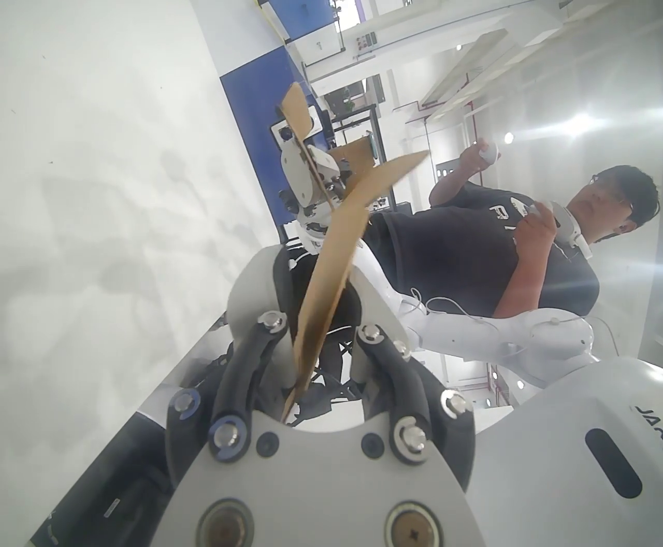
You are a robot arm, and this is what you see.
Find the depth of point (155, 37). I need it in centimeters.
35.8cm
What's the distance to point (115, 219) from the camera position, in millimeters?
250mm
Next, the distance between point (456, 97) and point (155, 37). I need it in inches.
334.4in
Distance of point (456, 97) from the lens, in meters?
6.473m
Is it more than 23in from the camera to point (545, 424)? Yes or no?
no
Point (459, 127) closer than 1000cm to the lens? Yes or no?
yes
